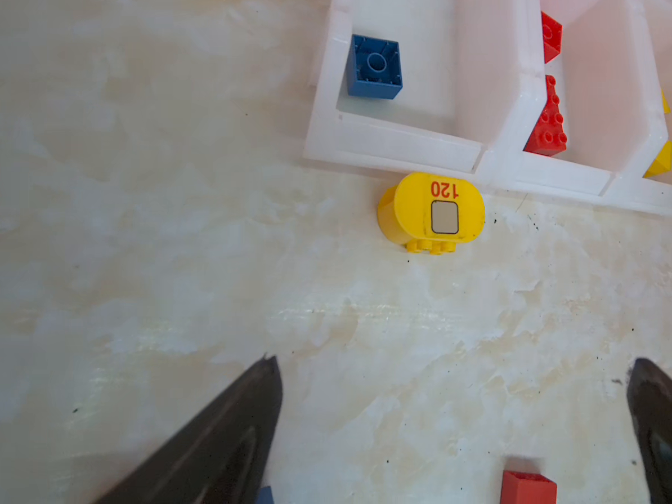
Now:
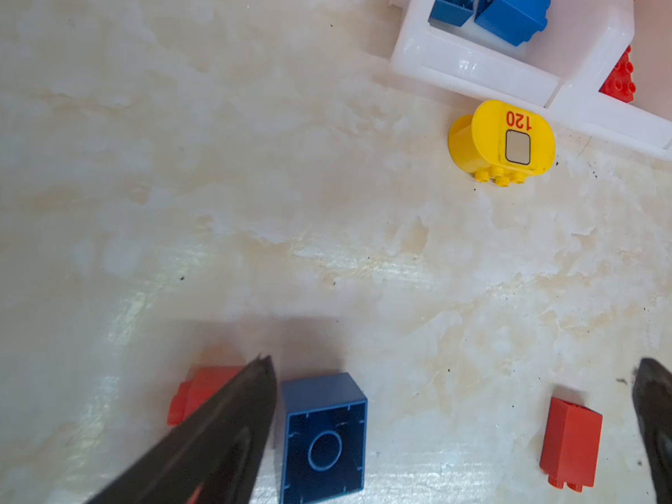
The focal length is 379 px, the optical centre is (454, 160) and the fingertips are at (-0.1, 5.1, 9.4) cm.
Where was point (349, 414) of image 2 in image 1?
out of view
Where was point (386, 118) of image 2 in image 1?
[309, 201]
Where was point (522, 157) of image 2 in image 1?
[449, 227]
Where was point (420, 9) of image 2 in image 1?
[326, 97]
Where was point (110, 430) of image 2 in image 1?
out of view
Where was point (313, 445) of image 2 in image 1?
out of view
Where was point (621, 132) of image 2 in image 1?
[553, 186]
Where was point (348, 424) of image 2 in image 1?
out of view
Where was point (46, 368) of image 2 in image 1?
out of view
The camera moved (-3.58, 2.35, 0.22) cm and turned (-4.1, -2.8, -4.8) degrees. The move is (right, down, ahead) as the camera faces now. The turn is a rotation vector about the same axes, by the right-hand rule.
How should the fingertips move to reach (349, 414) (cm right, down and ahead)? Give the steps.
Same point in image 1: out of view, so can't triangulate
Depth by eye ≈ 16.0 cm
Right of the camera ≈ -4.4 cm
Down from the camera ≈ 10.0 cm
From the fingertips = (right, down, depth) - fingertips = (-4.4, 10.0, 16.0) - (-0.1, 5.1, 9.4) = (-4.3, 4.9, 6.6) cm
Between the fingers? no
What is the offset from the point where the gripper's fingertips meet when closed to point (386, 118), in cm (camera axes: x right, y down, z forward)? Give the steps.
Same point in image 1: (309, 201)
Lens distortion: small
With the camera's turn undone = (309, 201) rotated by (4.1, 2.8, 4.8) degrees = (329, 162)
Disparity in x = 329 - 386 = -57 px
Pixels from centre = 329 - 454 = -125 px
Depth = (focal length * move right - pixels from centre * move ahead) / disparity = (379 * (-3.58) - (-125) * 0.22) / (-57) = (-1356.82 - (-27.5)) / (-57) = -1329.32 / (-57) = 23.3 cm
Right of the camera ≈ -4.2 cm
Down from the camera ≈ -2.4 cm
From the fingertips = (right, down, depth) - fingertips = (-4.2, -2.4, 23.3) - (-0.1, 5.1, 9.4) = (-4.1, -7.5, 13.9) cm
Between the fingers? no
